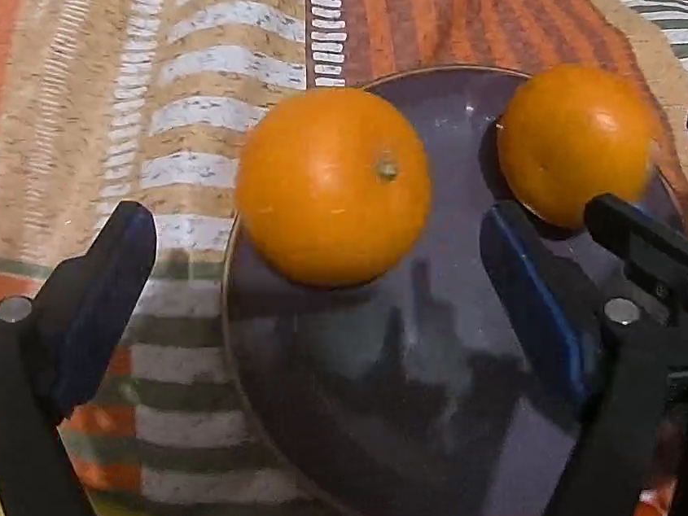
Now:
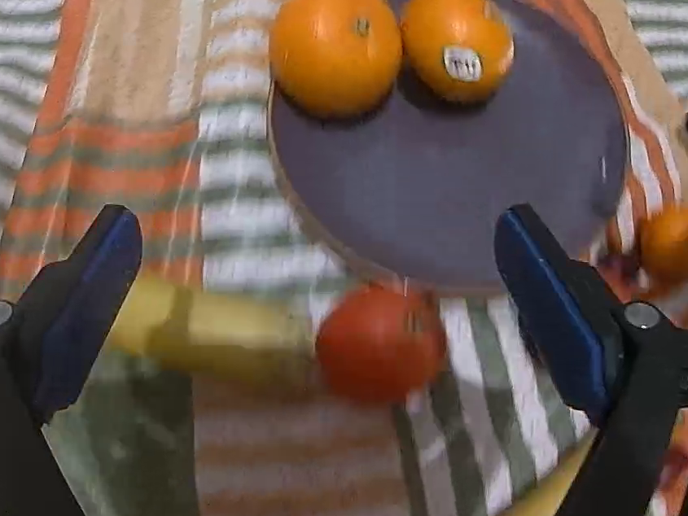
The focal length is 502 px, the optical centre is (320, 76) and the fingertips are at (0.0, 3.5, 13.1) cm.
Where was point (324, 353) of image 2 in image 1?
out of view
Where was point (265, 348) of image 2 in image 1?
out of view
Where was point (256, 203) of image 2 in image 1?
[207, 408]
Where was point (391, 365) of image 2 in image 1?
out of view
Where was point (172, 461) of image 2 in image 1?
out of view
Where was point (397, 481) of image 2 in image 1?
out of view
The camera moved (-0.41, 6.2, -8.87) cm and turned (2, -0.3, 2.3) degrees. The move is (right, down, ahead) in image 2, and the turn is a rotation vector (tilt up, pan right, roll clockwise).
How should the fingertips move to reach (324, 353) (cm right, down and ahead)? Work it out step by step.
Same point in image 1: out of view, so can't triangulate
Depth by eye ≈ 16.4 cm
Right of the camera ≈ 0.1 cm
Down from the camera ≈ 10.2 cm
From the fingertips = (right, down, depth) - fingertips = (0.1, 10.2, 16.4) - (0.0, 3.5, 13.1) = (0.1, 6.7, 3.3) cm
Would closing now pinch that exact spot? no
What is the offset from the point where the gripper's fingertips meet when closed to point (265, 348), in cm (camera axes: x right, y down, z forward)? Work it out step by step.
Same point in image 1: out of view, so can't triangulate
Depth by eye ≈ 16.7 cm
Right of the camera ≈ -2.1 cm
Down from the camera ≈ 10.2 cm
From the fingertips = (right, down, depth) - fingertips = (-2.1, 10.2, 16.7) - (0.0, 3.5, 13.1) = (-2.1, 6.7, 3.6) cm
Would closing now pinch that exact spot? no
